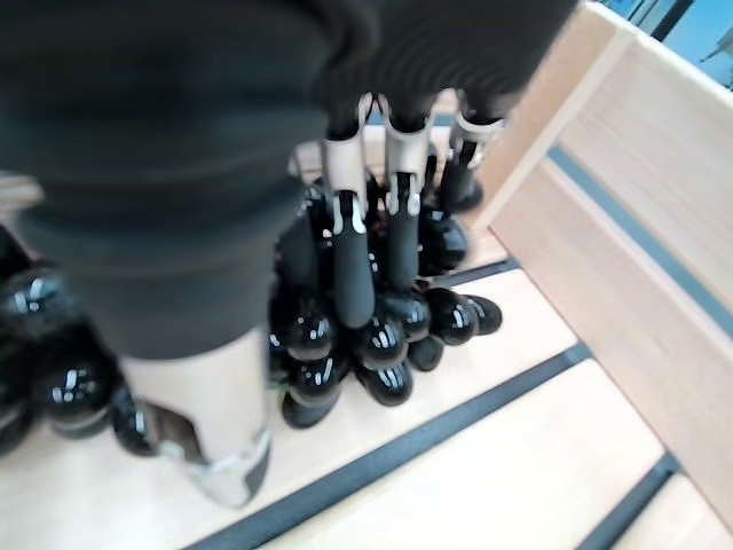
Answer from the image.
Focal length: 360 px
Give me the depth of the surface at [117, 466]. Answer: Roughly 11.9 centimetres
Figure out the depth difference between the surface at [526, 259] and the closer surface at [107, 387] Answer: Roughly 13.2 centimetres
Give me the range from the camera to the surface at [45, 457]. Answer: Roughly 11.5 centimetres
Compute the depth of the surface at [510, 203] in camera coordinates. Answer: Roughly 24.3 centimetres
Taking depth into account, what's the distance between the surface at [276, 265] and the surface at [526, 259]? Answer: Roughly 19.4 centimetres
